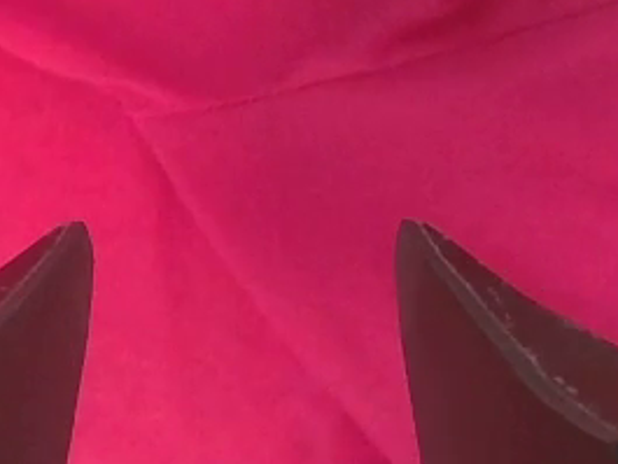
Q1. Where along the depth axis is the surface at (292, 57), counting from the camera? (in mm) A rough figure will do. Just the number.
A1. 234

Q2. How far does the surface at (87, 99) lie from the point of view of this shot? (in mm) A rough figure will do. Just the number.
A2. 257

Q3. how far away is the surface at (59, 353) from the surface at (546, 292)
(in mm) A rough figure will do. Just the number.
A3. 135

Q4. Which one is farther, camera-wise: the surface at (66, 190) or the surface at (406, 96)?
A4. surface at (66, 190)

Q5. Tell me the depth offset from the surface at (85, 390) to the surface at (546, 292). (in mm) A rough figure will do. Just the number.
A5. -69

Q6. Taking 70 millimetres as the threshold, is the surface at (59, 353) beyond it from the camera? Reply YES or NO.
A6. YES

